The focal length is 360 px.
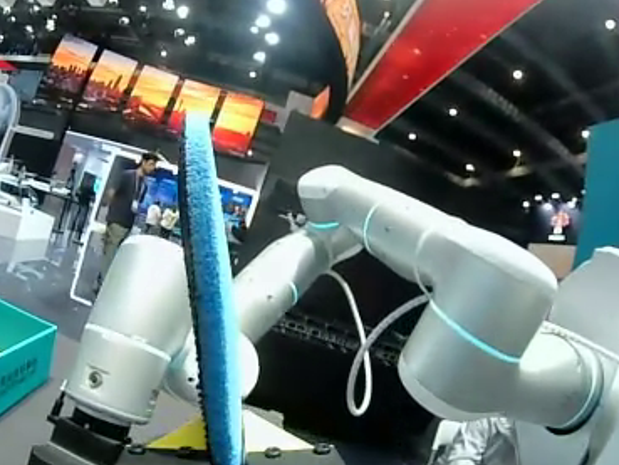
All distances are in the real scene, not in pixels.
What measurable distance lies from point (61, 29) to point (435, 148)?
8.285 m

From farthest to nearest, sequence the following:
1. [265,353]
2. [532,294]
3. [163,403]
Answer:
[265,353], [163,403], [532,294]

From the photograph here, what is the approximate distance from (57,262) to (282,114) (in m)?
4.955

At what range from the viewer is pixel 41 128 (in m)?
5.456

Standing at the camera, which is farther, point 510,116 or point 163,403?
point 510,116

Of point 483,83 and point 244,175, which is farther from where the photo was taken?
point 244,175

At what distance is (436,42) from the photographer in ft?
12.504

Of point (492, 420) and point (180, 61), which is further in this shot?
point (180, 61)

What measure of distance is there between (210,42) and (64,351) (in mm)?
6648

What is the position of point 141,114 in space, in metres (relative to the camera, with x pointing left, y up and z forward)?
(3.200, 2.454, 6.259)

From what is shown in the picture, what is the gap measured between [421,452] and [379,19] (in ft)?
18.254

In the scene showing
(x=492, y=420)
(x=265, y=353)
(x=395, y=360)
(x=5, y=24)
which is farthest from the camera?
(x=5, y=24)

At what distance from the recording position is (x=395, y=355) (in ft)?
8.352

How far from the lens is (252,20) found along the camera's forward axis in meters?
5.182

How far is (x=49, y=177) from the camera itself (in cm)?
518.0

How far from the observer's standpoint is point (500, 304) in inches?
11.35

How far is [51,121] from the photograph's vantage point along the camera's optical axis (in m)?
5.555

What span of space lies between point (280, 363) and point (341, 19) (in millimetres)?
4526

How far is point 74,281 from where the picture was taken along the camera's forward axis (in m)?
3.657

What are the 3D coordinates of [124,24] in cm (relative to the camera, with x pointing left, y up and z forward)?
(329.3, 425.7, 540.9)

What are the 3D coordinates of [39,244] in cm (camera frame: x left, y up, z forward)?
(404.4, -4.6, 426.3)

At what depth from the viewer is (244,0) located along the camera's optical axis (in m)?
4.753

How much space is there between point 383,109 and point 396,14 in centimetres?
168.8
